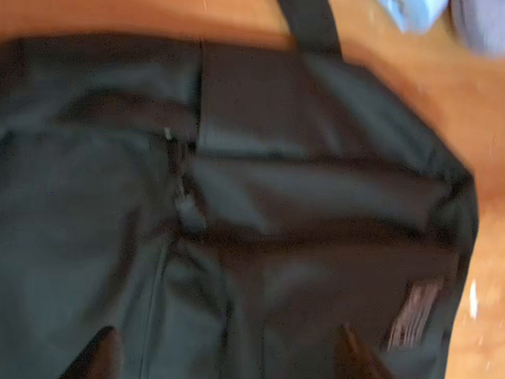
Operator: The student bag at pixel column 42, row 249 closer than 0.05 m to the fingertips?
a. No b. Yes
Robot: a.
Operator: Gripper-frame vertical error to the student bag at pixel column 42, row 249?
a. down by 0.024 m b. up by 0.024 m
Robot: a.
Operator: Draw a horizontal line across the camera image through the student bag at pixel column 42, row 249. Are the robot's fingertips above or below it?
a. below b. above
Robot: a.
